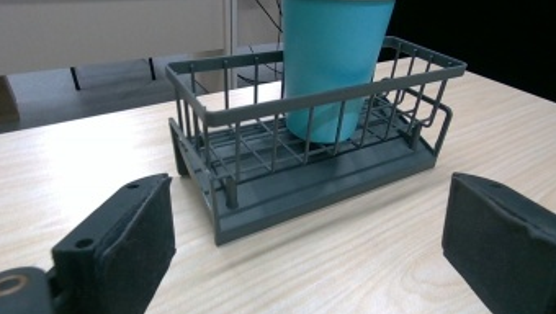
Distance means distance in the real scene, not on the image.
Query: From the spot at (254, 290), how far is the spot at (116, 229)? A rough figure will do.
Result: 0.17 m
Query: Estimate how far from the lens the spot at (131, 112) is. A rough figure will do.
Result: 0.42 m
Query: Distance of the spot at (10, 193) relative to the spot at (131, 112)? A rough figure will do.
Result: 0.17 m
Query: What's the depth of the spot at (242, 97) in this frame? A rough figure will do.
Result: 0.48 m
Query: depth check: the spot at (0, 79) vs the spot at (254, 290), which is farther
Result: The spot at (0, 79)
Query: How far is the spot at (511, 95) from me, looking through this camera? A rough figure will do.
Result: 0.53 m
